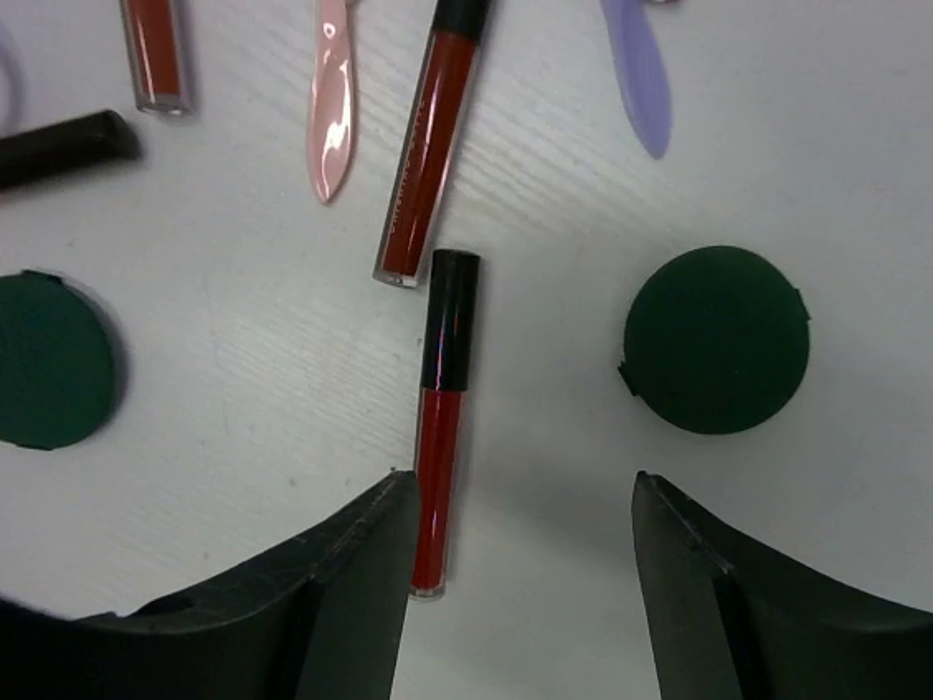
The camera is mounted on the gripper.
Within the frame, could more equal-width items be lined up side by side to the right of the lilac plastic stick seen at (x=636, y=53) than to its left?

no

To crop this photo so the lilac plastic stick seen at (x=636, y=53) stays in but the black cap seen at (x=453, y=279) is cut off, which side should I trim from, left or right?

left

